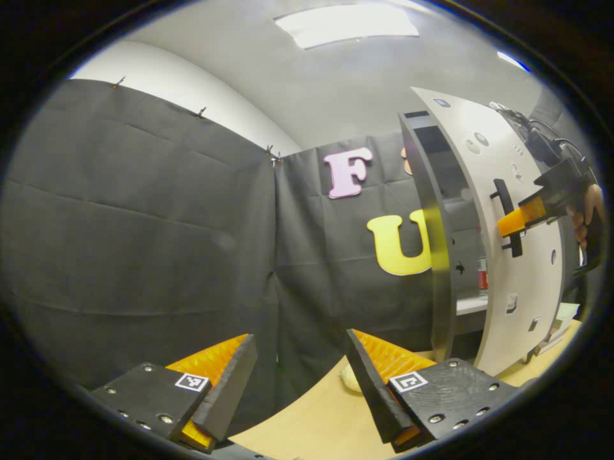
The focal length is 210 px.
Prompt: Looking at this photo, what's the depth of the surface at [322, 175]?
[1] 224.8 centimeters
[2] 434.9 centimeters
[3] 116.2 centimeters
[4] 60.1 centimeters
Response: [3]

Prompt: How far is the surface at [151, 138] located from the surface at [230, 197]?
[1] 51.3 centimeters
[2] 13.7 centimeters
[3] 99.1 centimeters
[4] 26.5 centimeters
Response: [1]

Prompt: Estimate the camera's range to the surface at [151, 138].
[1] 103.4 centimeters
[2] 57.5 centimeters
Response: [2]

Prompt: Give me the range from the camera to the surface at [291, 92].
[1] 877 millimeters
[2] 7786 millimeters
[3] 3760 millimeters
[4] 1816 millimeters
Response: [4]

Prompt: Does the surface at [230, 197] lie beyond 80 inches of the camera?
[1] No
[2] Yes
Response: [1]

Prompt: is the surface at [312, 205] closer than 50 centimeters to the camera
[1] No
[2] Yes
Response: [1]

